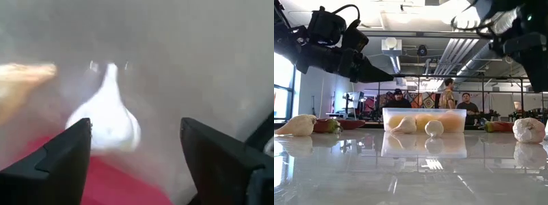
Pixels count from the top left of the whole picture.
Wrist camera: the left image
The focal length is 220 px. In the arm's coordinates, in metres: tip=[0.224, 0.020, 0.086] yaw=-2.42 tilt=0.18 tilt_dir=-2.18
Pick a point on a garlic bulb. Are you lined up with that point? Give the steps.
Garlic bulb: pixel (106, 120)
Spot straight below the gripper: (112, 77)
Offset right in the picture ≈ -0.011 m
Offset up in the picture ≈ -0.020 m
Picture right, in the arm's axes = (cos(yaw), sin(yaw)) = (cos(-2.42), sin(-2.42)) = (-0.751, -0.661)
Picture up, in the arm's axes = (-sin(yaw), cos(yaw)) = (0.661, -0.751)
Move = offset right * picture right + offset up * picture up = -0.011 * (-0.751, -0.661) + (-0.020) * (0.661, -0.751) = (-0.005, 0.022) m
New position = tip + move = (0.224, 0.020) + (-0.005, 0.022) = (0.219, 0.042) m
Distance to move = sqrt((-0.005)^2 + 0.022^2) = 0.023 m
Lined up (within 0.02 m)? 0.023 >= 0.02, so no
